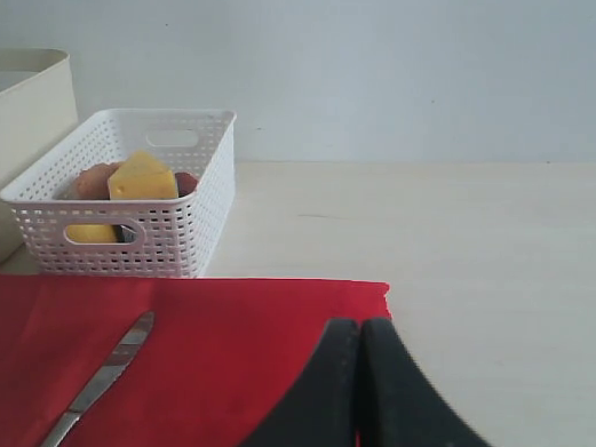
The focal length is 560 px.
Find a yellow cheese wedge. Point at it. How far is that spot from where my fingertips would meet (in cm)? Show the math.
Where the fingertips would meet: at (363, 361), depth ~ 12.0 cm
Yellow cheese wedge: at (143, 176), depth ~ 46.8 cm
Ahead = object depth - fingertip depth = 46.8 - 12.0 = 34.8 cm
Right of the fingertips ~ -17.7 cm
Down from the fingertips ~ -5.5 cm
Straight-line distance = sqrt(ahead**2 + right**2 + down**2) = sqrt(34.8**2 + (-17.7)**2 + (-5.5)**2) = 39.4 cm
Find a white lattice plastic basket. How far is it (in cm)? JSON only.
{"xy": [179, 230], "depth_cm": 43.9}
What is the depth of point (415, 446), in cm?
7.2
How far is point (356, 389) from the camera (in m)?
0.097
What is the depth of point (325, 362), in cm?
9.5
